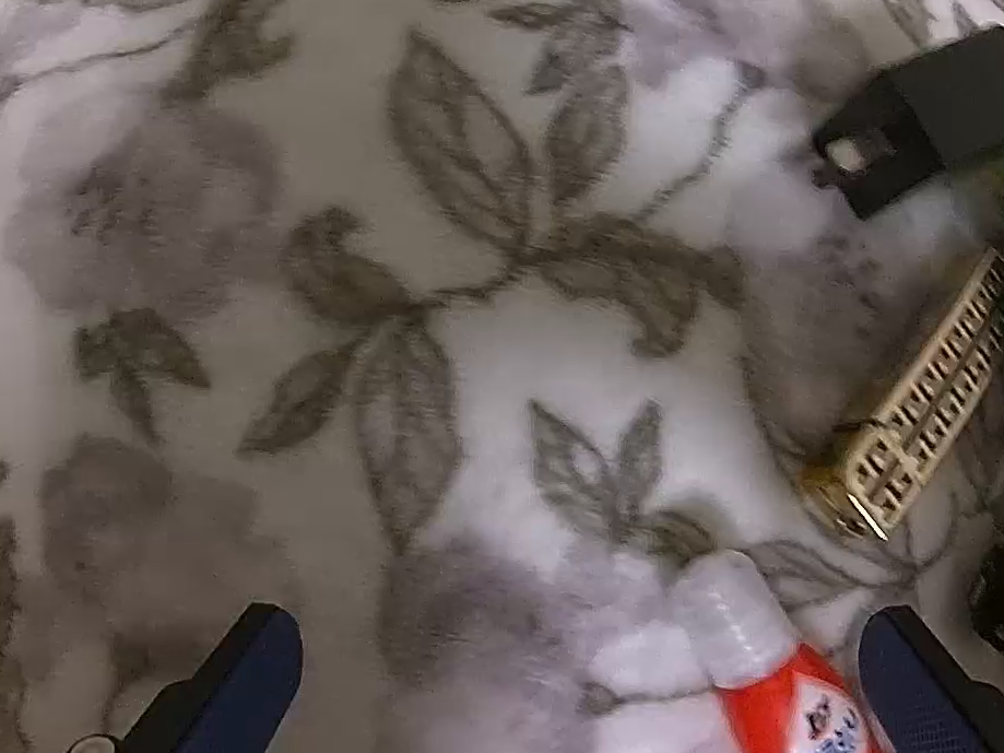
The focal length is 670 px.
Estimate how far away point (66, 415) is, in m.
0.11
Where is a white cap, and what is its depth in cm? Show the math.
Position in the image: (740, 633)
Edge pixels: (691, 642), (773, 593)
Size in the image = √((773 − 691)² + (642 − 593)²) = 96 px
Physical size ≈ 1.8 cm
Distance from the camera = focal length × physical size / size in the image = 670 × 1.8 / 96 = 12.6 cm
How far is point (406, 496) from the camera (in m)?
0.12
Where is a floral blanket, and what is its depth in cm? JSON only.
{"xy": [260, 130], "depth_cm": 12.4}
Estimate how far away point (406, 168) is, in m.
0.13
